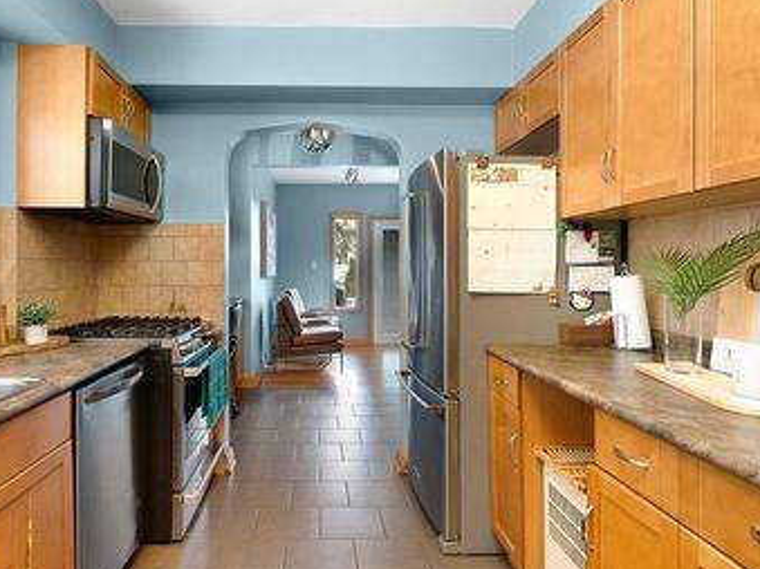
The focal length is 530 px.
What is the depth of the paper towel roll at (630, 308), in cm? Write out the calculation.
Edge pixels: (626, 274), (634, 350)
Actual span: about 29.5 cm
Span in the image = sqrt((634 - 626)^2 + (350 - 274)^2) = 76 px
Depth = focal length * actual span / span in the image = 530 * 29.5 / 76 = 205.7 cm
